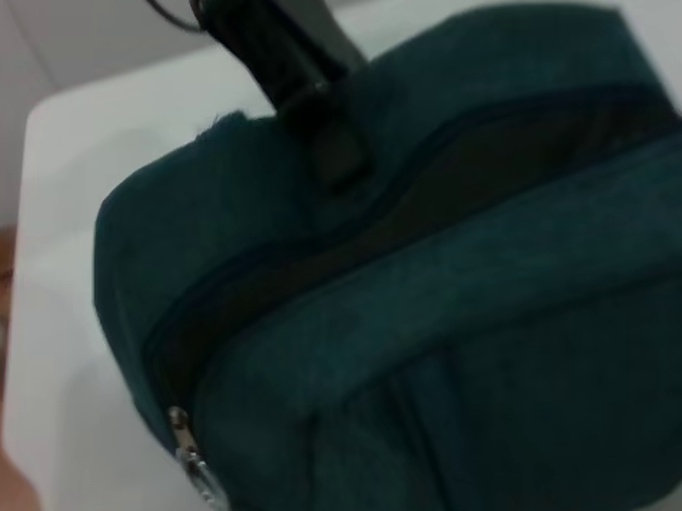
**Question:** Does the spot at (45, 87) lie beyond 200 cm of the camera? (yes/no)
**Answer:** no

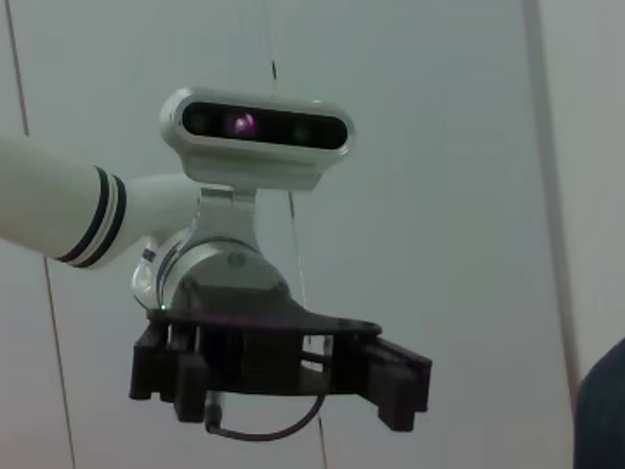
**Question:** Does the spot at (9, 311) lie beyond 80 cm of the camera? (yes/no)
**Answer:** yes

